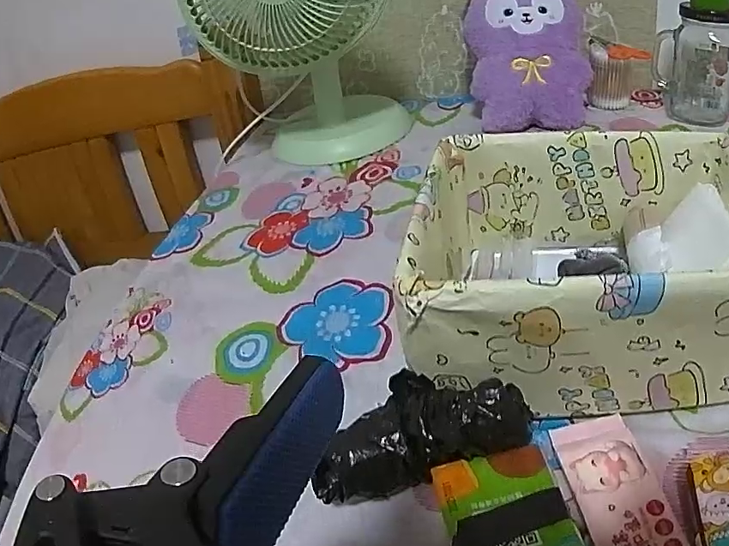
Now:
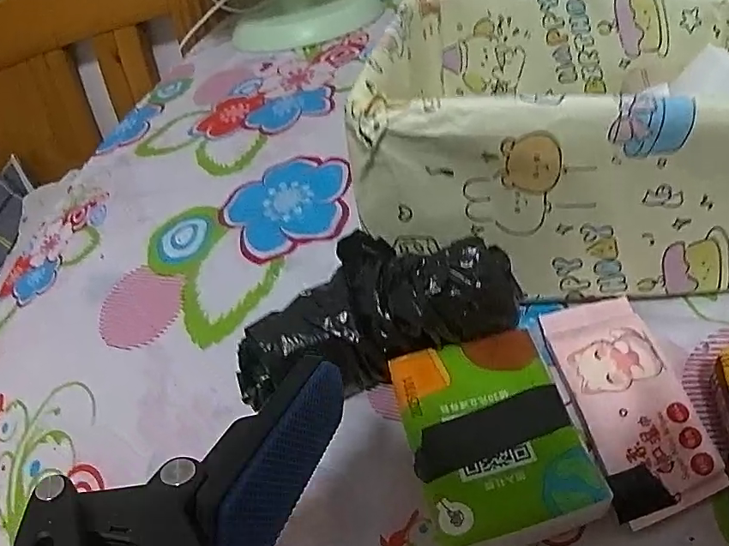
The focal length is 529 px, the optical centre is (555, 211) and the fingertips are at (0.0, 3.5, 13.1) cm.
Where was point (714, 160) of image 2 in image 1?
[683, 316]
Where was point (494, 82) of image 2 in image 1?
[513, 221]
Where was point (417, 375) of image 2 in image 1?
[453, 480]
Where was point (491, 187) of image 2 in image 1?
[508, 342]
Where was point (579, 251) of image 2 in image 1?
[579, 383]
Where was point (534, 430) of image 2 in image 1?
[541, 522]
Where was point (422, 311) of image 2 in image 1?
[456, 436]
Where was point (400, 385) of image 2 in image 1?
[440, 487]
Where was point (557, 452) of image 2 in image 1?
[558, 538]
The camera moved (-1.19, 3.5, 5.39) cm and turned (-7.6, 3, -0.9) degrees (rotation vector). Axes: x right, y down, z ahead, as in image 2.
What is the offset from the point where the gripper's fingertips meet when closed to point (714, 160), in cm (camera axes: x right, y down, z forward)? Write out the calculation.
In image 1: (683, 316)
Lens distortion: too large to triangulate
Depth by eye ≈ 18.1 cm
Right of the camera ≈ 5.7 cm
Down from the camera ≈ -1.8 cm
From the fingertips = (right, down, depth) − fingertips = (5.7, -1.8, 18.1) − (0.0, 3.5, 13.1) = (5.7, -5.3, 5.0) cm
Is that point where the fingertips would close? no
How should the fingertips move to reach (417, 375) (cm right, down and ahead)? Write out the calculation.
In image 1: (453, 480)
Lens distortion: too large to triangulate
Depth by eye ≈ 16.9 cm
Right of the camera ≈ -4.7 cm
Down from the camera ≈ 5.6 cm
From the fingertips = (right, down, depth) − fingertips = (-4.7, 5.6, 16.9) − (0.0, 3.5, 13.1) = (-4.7, 2.1, 3.8) cm
Is that point where the fingertips would close? no
